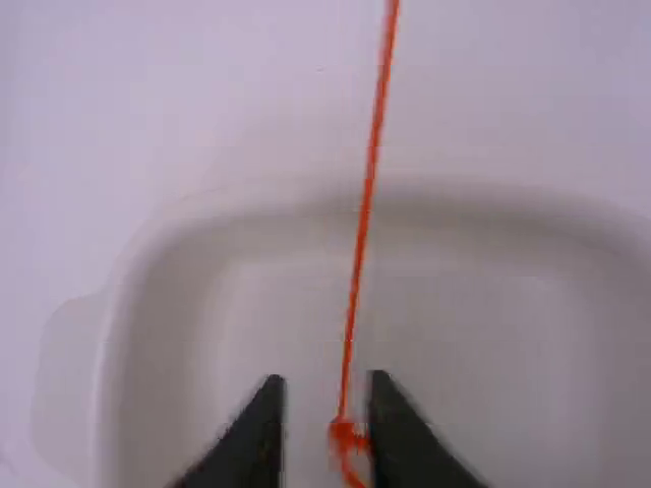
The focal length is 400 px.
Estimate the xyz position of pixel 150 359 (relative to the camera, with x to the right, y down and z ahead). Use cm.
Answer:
(-6.7, 4.2, 15.1)

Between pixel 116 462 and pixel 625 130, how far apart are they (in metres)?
0.230

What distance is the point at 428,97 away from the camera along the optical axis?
0.572 ft

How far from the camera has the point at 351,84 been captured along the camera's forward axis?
18.1 centimetres

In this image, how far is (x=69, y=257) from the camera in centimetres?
19.1

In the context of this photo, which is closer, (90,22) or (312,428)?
(312,428)

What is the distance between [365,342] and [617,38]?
164 millimetres

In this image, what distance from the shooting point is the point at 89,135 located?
0.650 feet

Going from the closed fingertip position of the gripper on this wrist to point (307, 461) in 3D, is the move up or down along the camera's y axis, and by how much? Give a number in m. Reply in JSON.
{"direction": "down", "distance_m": 0.050}

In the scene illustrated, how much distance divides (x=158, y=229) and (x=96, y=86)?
113 mm

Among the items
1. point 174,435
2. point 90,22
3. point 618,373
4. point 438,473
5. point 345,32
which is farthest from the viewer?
point 90,22

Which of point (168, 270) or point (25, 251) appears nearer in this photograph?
point (168, 270)

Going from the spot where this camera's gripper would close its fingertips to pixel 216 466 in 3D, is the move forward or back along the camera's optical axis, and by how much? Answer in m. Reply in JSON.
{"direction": "back", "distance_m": 0.038}

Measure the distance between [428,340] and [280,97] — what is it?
4.98 inches

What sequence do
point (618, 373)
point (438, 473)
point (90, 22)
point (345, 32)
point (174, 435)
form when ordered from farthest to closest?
point (90, 22) → point (345, 32) → point (174, 435) → point (618, 373) → point (438, 473)

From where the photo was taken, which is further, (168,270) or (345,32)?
(345,32)

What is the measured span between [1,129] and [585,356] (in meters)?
0.290

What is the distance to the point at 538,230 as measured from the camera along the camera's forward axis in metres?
0.134

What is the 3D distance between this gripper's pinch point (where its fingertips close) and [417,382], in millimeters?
72

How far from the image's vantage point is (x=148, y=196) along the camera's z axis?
18.9cm

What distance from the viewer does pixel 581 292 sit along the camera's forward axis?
0.141 meters

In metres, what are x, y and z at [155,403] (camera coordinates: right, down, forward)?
(-0.066, 0.060, 0.153)

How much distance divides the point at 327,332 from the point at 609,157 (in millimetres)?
135

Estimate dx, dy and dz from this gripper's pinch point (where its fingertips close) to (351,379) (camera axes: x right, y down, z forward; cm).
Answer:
(0.9, 1.8, 6.5)

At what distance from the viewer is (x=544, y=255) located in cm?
14.2

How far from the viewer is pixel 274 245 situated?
16.3 centimetres

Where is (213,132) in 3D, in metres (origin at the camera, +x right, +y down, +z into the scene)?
(-0.054, -0.055, 0.188)
